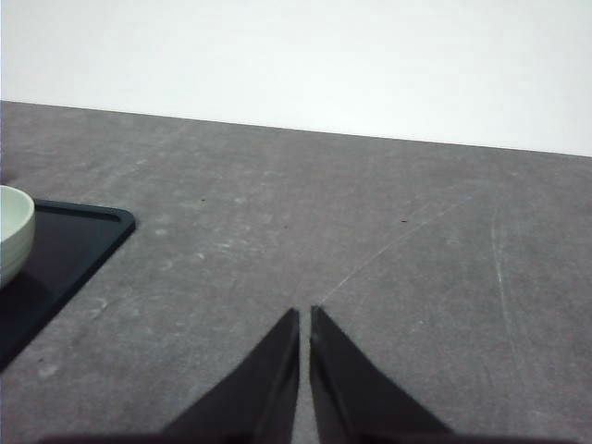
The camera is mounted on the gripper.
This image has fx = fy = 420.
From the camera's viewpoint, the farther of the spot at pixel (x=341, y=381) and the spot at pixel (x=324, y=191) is the spot at pixel (x=324, y=191).
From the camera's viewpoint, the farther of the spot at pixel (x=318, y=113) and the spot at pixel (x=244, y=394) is the spot at pixel (x=318, y=113).
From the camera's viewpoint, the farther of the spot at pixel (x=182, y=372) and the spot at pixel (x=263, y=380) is the spot at pixel (x=182, y=372).
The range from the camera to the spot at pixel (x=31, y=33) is 68.5 cm.
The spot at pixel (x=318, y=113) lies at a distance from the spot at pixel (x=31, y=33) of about 48.8 cm.
